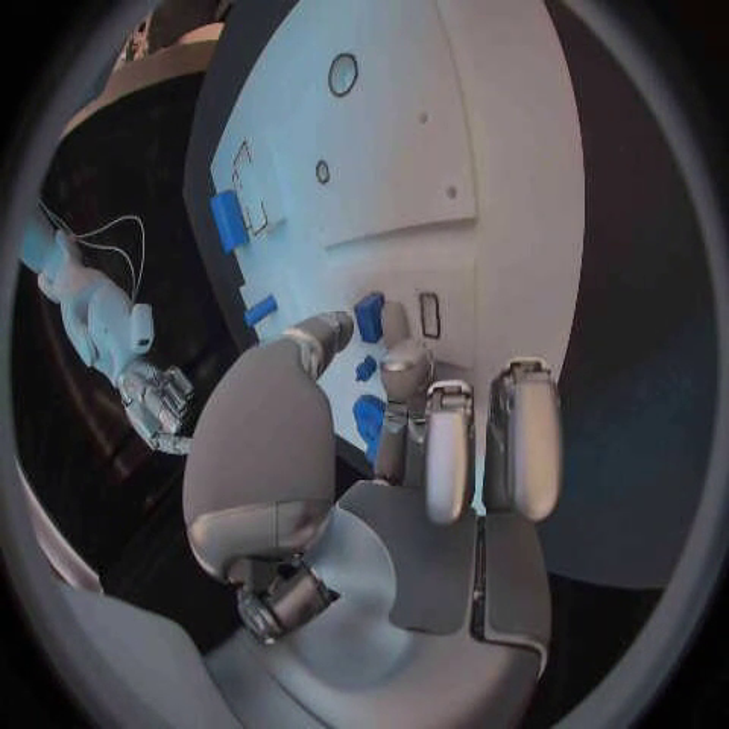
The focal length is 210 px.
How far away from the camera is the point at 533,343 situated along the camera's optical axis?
0.090m

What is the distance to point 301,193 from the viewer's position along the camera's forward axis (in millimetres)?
132

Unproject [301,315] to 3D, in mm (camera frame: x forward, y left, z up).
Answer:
(209, 69, 41)

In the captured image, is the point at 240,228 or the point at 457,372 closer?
the point at 457,372

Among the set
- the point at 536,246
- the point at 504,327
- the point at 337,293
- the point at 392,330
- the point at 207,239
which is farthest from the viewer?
the point at 207,239

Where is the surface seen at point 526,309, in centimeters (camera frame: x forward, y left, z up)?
(8.6, -8.2, 2.3)

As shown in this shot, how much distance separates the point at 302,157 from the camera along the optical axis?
0.375 ft

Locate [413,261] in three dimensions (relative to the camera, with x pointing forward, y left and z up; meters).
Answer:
(0.110, -0.026, 0.047)

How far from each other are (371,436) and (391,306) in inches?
4.85

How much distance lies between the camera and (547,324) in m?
0.082

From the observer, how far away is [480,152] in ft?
0.216

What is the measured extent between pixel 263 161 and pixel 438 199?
14.9 cm

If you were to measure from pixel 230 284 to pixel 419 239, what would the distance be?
384 mm

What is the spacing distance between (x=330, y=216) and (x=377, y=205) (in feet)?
0.127

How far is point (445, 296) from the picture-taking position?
10.6cm

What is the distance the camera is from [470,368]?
122 millimetres

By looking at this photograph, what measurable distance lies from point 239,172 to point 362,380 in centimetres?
20.5

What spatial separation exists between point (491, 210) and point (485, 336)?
5.5 centimetres

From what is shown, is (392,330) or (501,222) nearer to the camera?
(501,222)

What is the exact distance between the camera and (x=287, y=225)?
16.1cm

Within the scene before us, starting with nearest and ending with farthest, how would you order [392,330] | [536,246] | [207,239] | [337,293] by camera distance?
[536,246] → [392,330] → [337,293] → [207,239]

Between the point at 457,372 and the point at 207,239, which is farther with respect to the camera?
the point at 207,239

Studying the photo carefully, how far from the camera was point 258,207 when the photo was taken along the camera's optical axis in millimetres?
147
